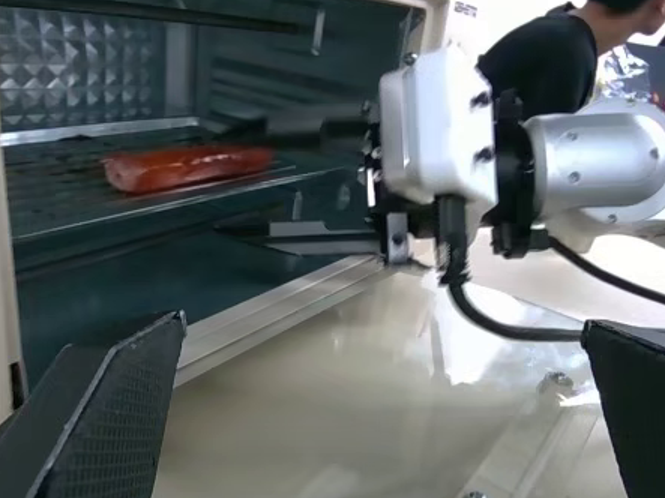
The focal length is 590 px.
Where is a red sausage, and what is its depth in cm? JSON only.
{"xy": [155, 171], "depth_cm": 31.9}
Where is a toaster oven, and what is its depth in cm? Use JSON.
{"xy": [35, 56], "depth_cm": 37.2}
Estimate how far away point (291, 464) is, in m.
0.256
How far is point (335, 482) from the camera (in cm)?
25.0
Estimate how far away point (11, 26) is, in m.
0.352
